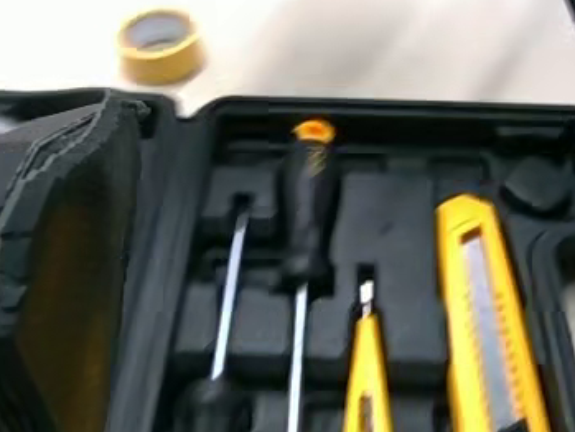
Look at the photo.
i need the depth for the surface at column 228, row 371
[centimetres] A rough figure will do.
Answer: 23 cm, roughly.
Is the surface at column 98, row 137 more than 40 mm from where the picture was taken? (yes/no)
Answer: Yes.
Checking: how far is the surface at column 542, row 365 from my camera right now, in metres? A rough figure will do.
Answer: 0.22 m.
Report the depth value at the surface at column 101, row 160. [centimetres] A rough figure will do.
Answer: Roughly 8 cm from the viewpoint.
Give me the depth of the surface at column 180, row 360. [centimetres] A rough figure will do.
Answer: About 23 cm.
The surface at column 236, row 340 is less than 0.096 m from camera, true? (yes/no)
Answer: No.
